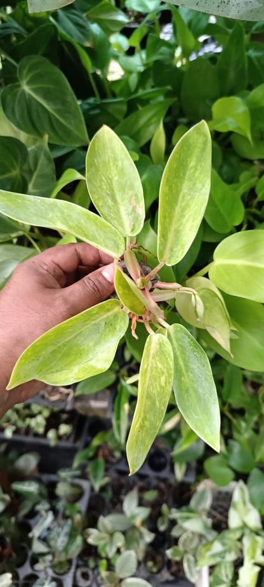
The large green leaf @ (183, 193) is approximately 4 cm in width.
